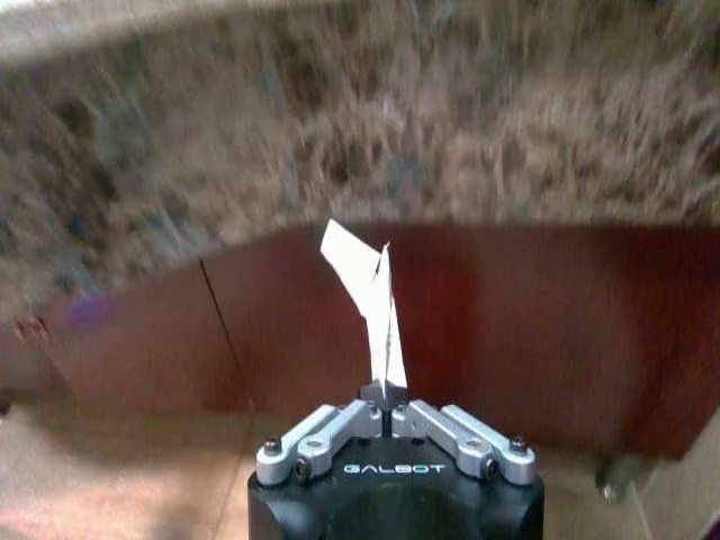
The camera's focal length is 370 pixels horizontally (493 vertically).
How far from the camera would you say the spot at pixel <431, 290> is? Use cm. The camera is 49.1 cm from the spot at pixel <431, 290>.
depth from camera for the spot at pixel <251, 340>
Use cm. It's 60.1 cm away.
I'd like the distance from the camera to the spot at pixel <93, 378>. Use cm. About 72.5 cm from the camera.
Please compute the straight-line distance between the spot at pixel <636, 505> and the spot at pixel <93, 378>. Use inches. ~42.9 in
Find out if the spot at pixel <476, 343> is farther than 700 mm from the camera nope
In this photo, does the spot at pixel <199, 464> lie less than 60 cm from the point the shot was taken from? nope
